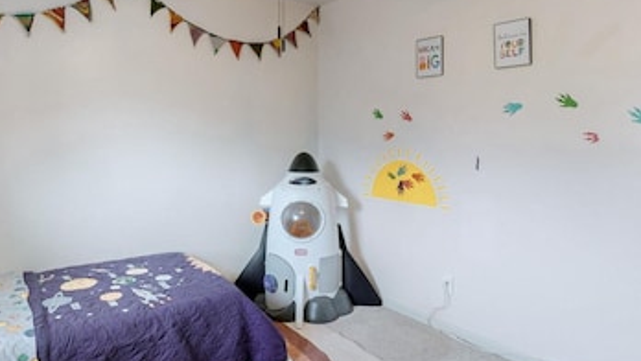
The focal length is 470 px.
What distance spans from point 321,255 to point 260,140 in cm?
105

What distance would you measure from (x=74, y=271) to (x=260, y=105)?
1.77 meters

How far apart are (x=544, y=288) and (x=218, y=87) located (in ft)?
8.22

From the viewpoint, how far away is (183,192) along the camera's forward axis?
3423 mm

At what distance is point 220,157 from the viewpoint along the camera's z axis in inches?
141

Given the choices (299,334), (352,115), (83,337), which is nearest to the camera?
(83,337)

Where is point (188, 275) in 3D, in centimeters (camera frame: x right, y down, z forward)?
(-79, 55, 283)

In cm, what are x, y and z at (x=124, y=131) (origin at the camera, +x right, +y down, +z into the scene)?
(-134, -34, 311)

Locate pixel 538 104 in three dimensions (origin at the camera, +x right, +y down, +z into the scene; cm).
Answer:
(121, -44, 266)

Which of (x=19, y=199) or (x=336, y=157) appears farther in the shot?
(x=336, y=157)

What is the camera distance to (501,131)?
2.84 meters

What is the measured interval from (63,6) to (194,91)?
1.01 meters

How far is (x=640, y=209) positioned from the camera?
2355mm

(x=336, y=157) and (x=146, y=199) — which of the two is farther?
(x=336, y=157)

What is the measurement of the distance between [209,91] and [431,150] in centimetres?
168

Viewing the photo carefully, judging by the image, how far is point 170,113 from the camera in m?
3.29

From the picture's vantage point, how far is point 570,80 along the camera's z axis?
251 cm

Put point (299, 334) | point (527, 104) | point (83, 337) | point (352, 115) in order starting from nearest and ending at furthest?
1. point (83, 337)
2. point (527, 104)
3. point (299, 334)
4. point (352, 115)

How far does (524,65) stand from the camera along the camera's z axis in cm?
268

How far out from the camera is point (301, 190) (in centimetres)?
340

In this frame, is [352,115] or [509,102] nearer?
[509,102]

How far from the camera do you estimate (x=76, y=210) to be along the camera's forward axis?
9.75 ft

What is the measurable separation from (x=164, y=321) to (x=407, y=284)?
5.93ft
